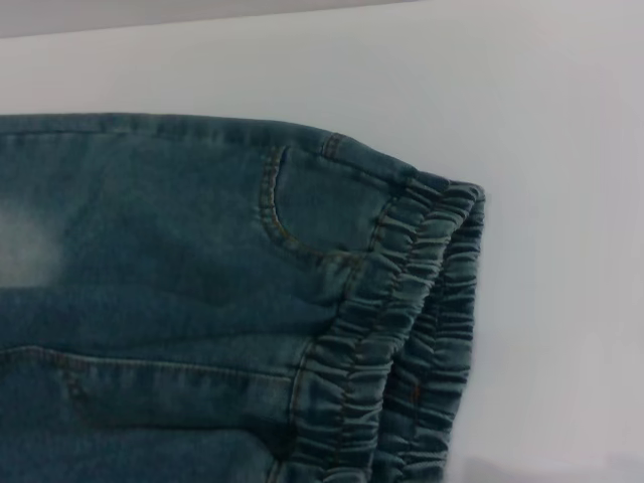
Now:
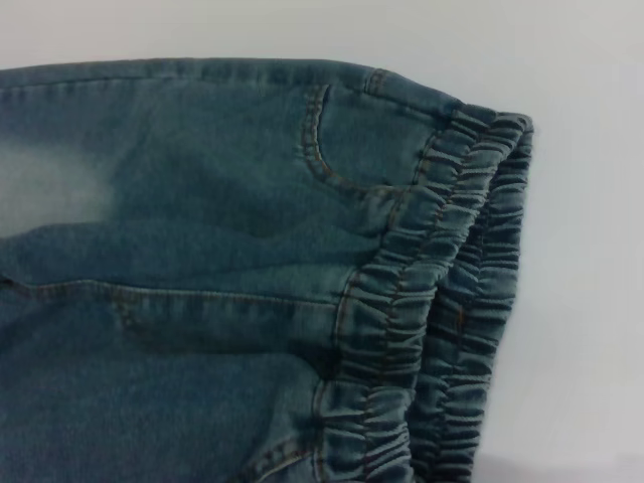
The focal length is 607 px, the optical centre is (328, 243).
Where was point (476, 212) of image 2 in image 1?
[431, 283]
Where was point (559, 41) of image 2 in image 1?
[510, 110]
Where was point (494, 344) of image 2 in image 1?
[450, 418]
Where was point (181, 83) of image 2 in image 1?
[135, 139]
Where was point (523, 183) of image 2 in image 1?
[476, 252]
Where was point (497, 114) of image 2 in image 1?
[450, 183]
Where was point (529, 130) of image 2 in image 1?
[481, 199]
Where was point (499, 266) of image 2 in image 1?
[454, 336]
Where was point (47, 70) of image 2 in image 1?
out of view
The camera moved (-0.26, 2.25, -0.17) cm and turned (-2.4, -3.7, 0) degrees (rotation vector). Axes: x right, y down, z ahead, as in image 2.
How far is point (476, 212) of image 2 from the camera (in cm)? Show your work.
Same point in image 1: (431, 283)
Lens distortion: small
With the camera's turn undone = (431, 283) rotated by (2.4, 3.7, 0) degrees = (472, 258)
Parallax in y = 258 - 212 = 46 px
Pixels from centre = 258 - 243 = 15 px
Depth = (focal length · move down - pixels from centre · move ahead) / parallax = (607 · 2.25 - 15 · (-0.17)) / 46 = (1365.75 - (-2.55)) / 46 = 1368.3 / 46 = 29.7 cm
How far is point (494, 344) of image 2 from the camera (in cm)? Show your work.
Same point in image 1: (450, 418)
Lens distortion: small
With the camera's turn undone = (450, 418) rotated by (2.4, 3.7, 0) degrees = (490, 393)
Parallax in y = 393 - 344 = 49 px
Pixels from centre = 393 - 243 = 150 px
Depth = (focal length · move down - pixels from centre · move ahead) / parallax = (607 · 2.25 - 150 · (-0.17)) / 49 = (1365.75 - (-25.5)) / 49 = 1391.25 / 49 = 28.4 cm
